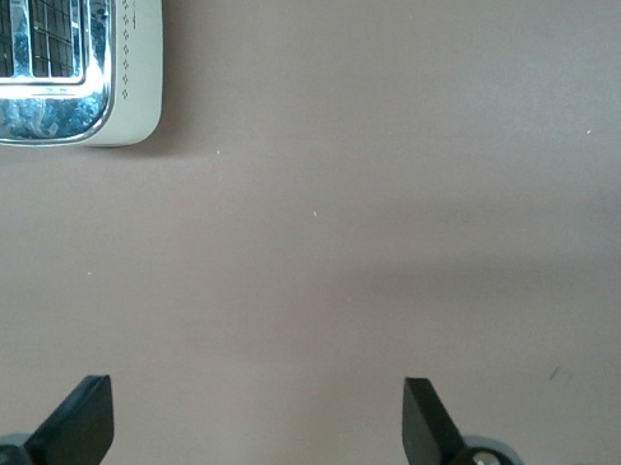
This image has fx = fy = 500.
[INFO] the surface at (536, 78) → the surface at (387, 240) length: 26.1 centimeters
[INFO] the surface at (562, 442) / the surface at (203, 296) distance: 51.4 centimeters
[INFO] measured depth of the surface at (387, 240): 62.2 centimeters
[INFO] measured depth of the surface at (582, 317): 64.5 centimeters
